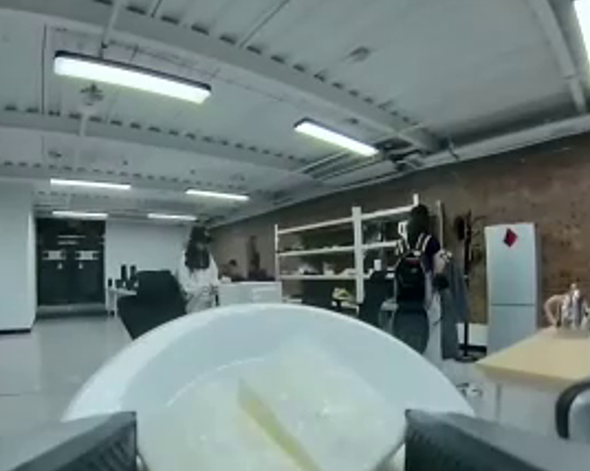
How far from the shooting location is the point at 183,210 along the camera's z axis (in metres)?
4.316

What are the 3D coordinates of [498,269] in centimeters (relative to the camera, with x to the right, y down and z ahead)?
(162.5, 25.5, 242.6)

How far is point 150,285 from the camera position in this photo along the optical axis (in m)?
1.280

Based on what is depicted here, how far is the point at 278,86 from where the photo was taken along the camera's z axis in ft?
6.747

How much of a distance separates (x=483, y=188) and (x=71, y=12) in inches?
133.53

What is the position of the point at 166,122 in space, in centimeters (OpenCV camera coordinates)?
(-114.0, -103.0, 278.3)

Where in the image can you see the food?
(269, 447)

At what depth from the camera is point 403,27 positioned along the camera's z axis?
1695mm

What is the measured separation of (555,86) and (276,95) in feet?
7.010

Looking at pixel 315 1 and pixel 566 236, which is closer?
pixel 315 1

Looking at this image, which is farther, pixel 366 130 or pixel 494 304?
pixel 366 130

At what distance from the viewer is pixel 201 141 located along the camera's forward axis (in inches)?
126.07

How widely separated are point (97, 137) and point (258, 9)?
73.91 inches

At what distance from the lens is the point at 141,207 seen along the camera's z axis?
4.192 meters

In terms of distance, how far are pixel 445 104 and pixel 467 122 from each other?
1.468 feet

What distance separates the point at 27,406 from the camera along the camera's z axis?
159.6 cm

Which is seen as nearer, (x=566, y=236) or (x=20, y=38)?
(x=20, y=38)

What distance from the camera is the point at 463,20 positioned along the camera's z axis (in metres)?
1.589
